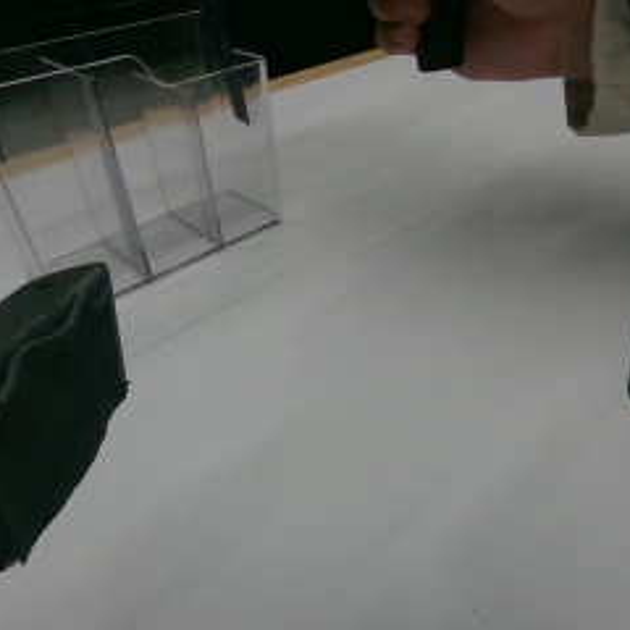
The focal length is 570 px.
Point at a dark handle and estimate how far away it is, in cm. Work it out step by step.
Pixel: (450, 59)
Endpoints: (421, 36), (463, 36)
Size in pixels = 463 − 421 = 42 px
Actual size ≈ 2.1 cm
Distance from the camera = focal length × actual size / size in pixels = 570 × 2.1 / 42 = 28.5 cm
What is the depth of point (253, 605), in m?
0.147
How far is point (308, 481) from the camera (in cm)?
17.7
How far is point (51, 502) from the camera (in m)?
0.078
